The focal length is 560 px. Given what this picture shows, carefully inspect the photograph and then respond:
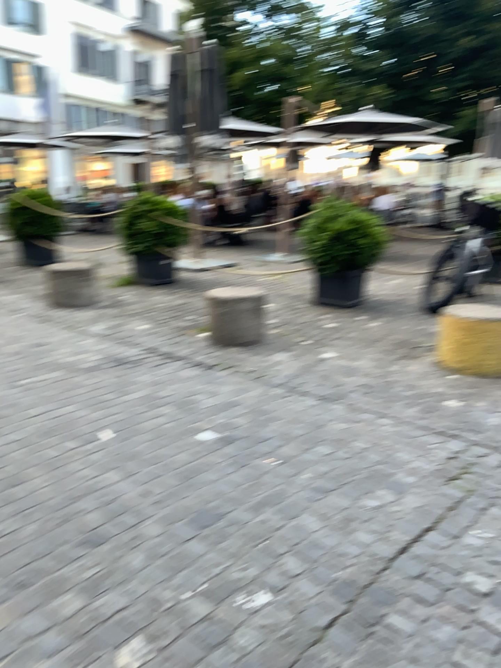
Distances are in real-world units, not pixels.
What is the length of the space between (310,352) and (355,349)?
34cm

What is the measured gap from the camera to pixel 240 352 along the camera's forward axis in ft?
14.4

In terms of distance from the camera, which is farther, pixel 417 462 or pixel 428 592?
pixel 417 462

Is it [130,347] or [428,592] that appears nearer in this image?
[428,592]

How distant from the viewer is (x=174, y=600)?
1729 millimetres

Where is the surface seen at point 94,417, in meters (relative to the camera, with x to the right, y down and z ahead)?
(-0.87, 0.51, 3.11)

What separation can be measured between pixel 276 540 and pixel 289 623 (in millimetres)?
409

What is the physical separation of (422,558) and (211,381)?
211 centimetres

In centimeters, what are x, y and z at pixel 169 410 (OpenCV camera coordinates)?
(-47, 49, 327)

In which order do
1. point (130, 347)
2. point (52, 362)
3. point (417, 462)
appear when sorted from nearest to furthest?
point (417, 462)
point (52, 362)
point (130, 347)

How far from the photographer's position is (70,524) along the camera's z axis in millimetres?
2115

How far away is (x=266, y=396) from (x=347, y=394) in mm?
524

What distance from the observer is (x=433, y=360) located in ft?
13.4

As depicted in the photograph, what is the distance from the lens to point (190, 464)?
8.46 ft

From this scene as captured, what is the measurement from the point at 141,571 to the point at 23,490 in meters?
0.79

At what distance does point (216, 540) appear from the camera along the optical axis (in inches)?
79.7

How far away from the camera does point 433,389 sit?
357 centimetres

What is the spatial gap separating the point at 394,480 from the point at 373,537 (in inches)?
17.8

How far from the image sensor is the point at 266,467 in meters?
2.58

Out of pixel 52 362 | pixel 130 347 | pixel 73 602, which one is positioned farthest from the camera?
pixel 130 347

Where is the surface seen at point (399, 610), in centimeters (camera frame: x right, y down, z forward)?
(46, 86, 170)

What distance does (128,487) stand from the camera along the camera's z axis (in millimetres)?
2369
